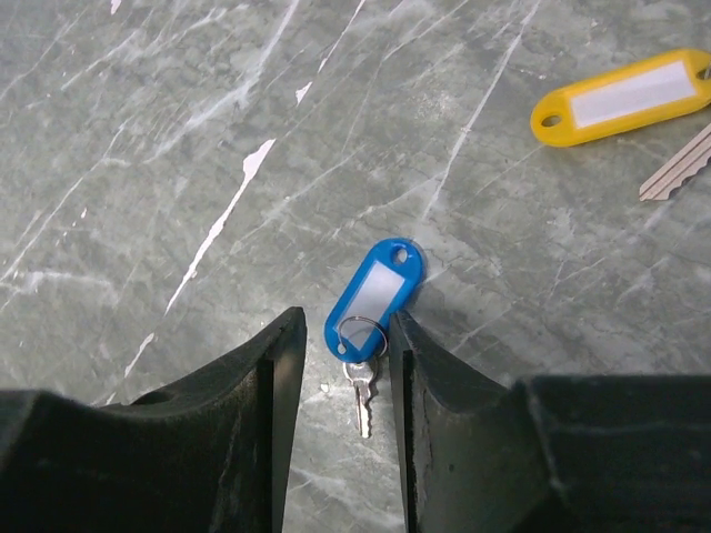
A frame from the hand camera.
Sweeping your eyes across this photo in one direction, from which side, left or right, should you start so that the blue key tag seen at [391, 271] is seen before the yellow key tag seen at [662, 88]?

Left.

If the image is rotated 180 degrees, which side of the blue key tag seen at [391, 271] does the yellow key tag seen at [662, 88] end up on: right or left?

Left.

